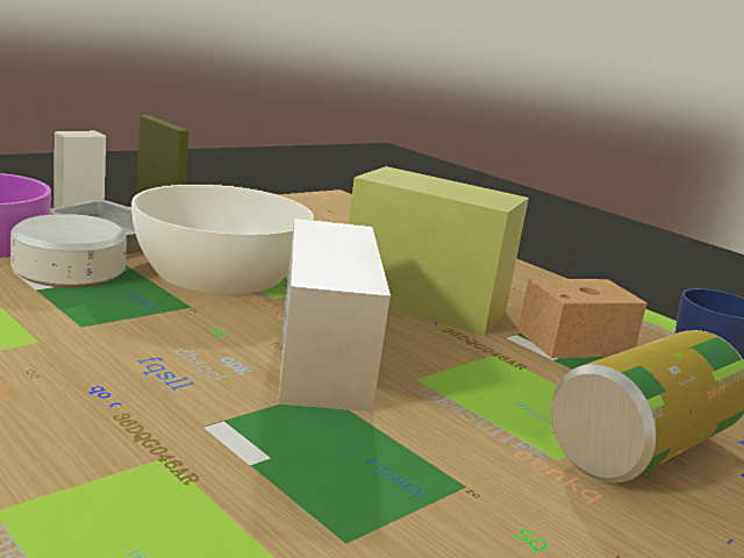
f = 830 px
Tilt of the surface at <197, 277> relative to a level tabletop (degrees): 60°
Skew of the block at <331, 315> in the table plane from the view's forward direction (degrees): 7°
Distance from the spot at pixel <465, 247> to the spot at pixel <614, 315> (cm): 12.3 cm
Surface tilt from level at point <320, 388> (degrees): 90°
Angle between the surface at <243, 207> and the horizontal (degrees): 79°
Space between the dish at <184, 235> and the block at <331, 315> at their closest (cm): 2.6 cm
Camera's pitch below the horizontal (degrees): 19°
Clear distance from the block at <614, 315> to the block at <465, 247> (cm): 1.9 cm
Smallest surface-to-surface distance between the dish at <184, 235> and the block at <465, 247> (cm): 3.1 cm
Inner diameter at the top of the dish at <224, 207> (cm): 14.3 cm
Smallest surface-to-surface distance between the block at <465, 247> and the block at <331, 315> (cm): 4.1 cm
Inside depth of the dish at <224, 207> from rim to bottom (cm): 4.9 cm
